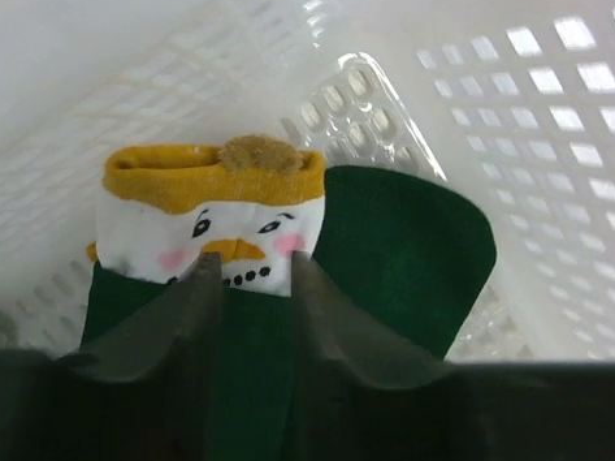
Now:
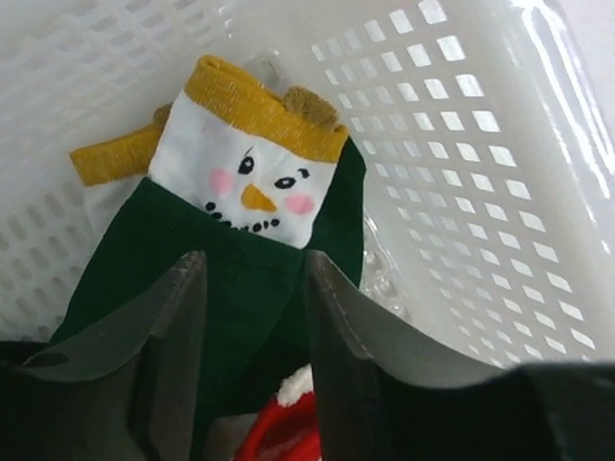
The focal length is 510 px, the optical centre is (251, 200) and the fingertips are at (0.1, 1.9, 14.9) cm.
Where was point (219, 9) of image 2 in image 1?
[309, 20]
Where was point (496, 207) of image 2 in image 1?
out of view
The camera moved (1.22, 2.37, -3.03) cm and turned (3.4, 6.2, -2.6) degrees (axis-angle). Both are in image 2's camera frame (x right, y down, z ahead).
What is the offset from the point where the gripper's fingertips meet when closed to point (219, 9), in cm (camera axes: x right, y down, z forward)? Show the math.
In image 1: (309, 20)
Lens distortion: small
Without the rotation = (309, 20) rotated by (-3.4, -6.2, 2.6) degrees = (260, 56)
Parallax in y = 56 − 9 = 47 px
Pixels from centre = 56 − 200 = -144 px
Depth = (focal length × move down − pixels from centre × move ahead) ÷ parallax = (510 × 2.37 − (-144) × (-3.03)) ÷ 47 = (1208.7 − 436.32) ÷ 47 = 772.38 ÷ 47 = 16.4 cm
Right of the camera = (x − centre x) × depth ÷ focal length = (219 − 251) × 16.4 ÷ 510 = -1.0 cm
Down from the camera = (y − centre y) × depth ÷ focal length = (9 − 200) × 16.4 ÷ 510 = -6.1 cm
Offset = (right, down, depth) − fingertips = (-1.0, -6.1, 16.4) − (0.1, 1.9, 14.9) = (-1.1, -8.0, 1.5) cm
Between the fingers? no
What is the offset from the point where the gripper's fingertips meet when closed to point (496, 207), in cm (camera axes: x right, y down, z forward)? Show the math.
In image 1: out of view, so can't triangulate
Estimated depth ≈ 14.7 cm
Right of the camera = (x − centre x) × depth ÷ focal length = (496 − 251) × 14.7 ÷ 510 = 7.1 cm
Down from the camera = (y − centre y) × depth ÷ focal length = (207 − 200) × 14.7 ÷ 510 = 0.2 cm
Offset = (right, down, depth) − fingertips = (7.1, 0.2, 14.7) − (0.1, 1.9, 14.9) = (7.0, -1.7, -0.2) cm
Between the fingers? no
